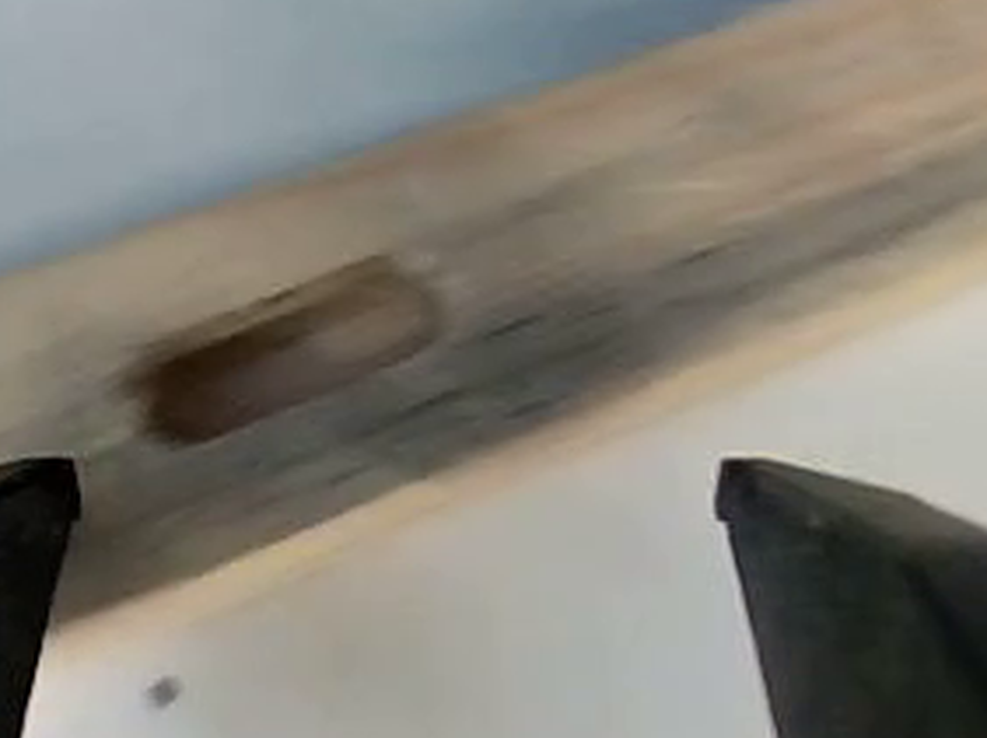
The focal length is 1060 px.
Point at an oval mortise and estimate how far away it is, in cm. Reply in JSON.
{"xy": [295, 348], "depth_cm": 11.2}
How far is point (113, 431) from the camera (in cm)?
10.9
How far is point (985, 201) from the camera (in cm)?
12.4
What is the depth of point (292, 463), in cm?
10.8
